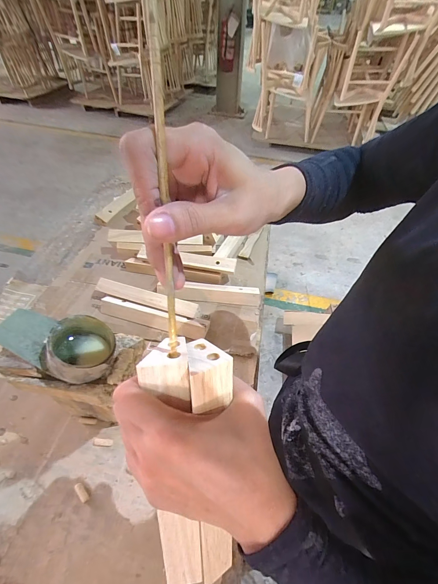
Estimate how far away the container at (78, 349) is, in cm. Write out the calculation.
Edges: (41, 350), (115, 349)
True size ≈ 10.1 cm
Apparent size = √((115 - 41)² + (350 - 349)²) = 74 px
Focal length ≈ 280 px
Depth = focal length × true size / apparent size = 280 × 10.1 / 74 = 38.2 cm
